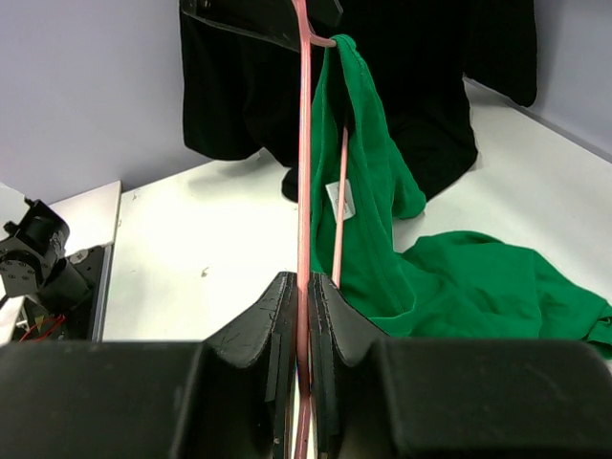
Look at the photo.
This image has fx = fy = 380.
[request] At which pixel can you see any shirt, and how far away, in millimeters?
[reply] (459, 287), 371 mm
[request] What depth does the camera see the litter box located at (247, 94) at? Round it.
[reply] litter box not visible
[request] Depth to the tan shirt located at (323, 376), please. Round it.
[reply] not in this picture
